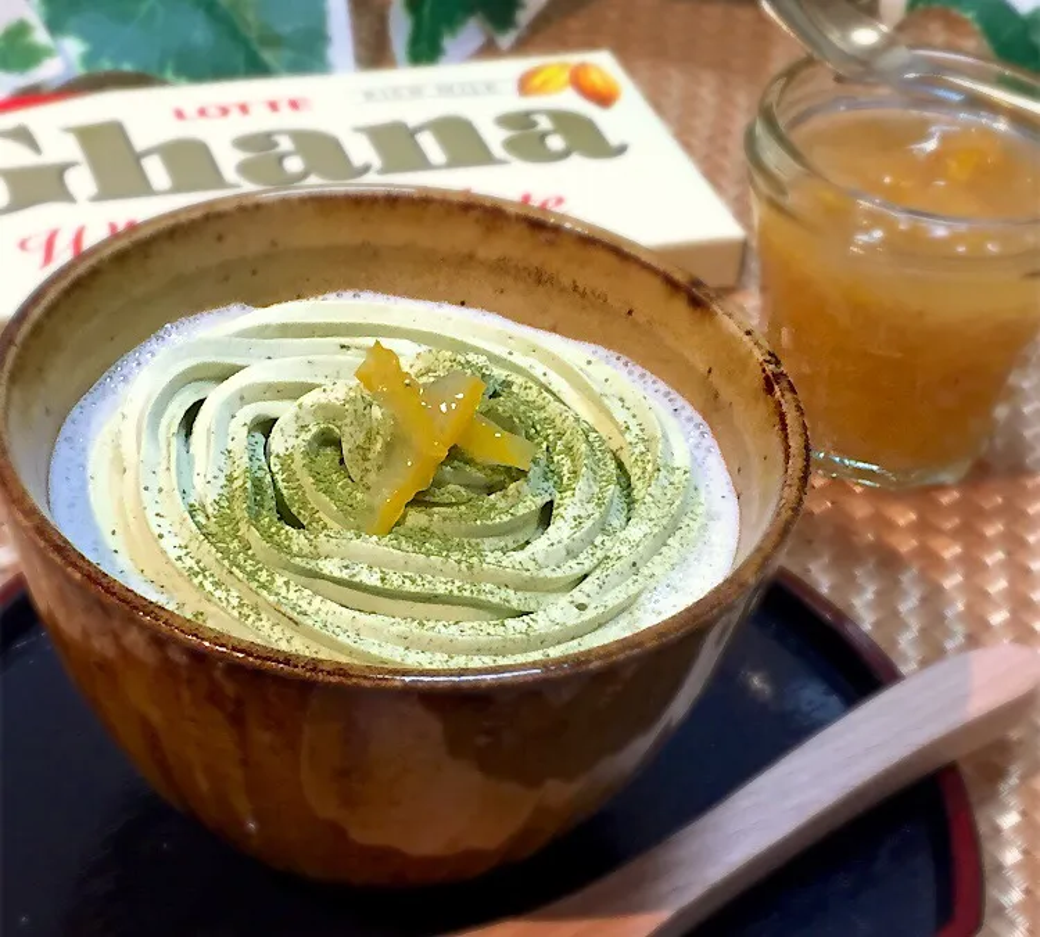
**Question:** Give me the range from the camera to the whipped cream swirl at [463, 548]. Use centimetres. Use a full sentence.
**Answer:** The whipped cream swirl at [463, 548] has a depth from the camera of 25.2 centimetres.

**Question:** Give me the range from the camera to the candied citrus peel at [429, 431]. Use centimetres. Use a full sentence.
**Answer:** The candied citrus peel at [429, 431] has a depth from the camera of 25.8 centimetres.

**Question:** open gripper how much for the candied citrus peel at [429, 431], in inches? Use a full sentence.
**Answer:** The breadth of the candied citrus peel at [429, 431] is about 0.9 inches.

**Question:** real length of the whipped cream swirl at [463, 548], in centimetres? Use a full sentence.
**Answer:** Taking its longest dimension, the whipped cream swirl at [463, 548] measures about 10.0 centimetres.

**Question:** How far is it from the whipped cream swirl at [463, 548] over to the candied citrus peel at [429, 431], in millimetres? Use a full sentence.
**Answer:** The whipped cream swirl at [463, 548] and the candied citrus peel at [429, 431] are 18 millimetres apart.

